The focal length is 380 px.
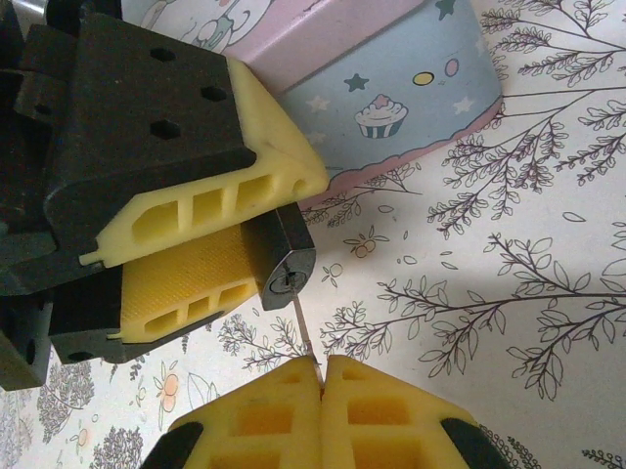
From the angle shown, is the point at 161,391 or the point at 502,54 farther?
the point at 161,391

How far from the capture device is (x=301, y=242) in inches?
3.87

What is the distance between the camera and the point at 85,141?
6.5cm

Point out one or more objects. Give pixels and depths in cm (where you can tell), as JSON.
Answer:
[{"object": "pale blue cartoon tin", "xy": [411, 98], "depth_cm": 12.0}, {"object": "padlock", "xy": [290, 262], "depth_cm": 9.9}, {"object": "key", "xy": [304, 327]}]

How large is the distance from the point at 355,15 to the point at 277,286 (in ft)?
0.237

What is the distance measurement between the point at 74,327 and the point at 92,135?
0.053 metres

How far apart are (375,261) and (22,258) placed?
107mm

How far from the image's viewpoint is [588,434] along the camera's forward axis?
9.1cm

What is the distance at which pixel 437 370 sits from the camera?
117mm

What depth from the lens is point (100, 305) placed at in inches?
3.91

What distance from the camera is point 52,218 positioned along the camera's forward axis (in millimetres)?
62

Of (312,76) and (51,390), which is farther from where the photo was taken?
(51,390)

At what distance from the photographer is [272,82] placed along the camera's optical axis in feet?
0.348

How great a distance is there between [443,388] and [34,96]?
12.6cm

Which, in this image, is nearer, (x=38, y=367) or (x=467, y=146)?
(x=38, y=367)

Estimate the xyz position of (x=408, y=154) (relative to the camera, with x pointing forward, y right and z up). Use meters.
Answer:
(0.143, 0.035, 0.030)

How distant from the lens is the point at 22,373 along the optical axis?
0.302 ft

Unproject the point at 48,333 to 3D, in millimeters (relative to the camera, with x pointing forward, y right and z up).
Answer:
(92, -65, -24)
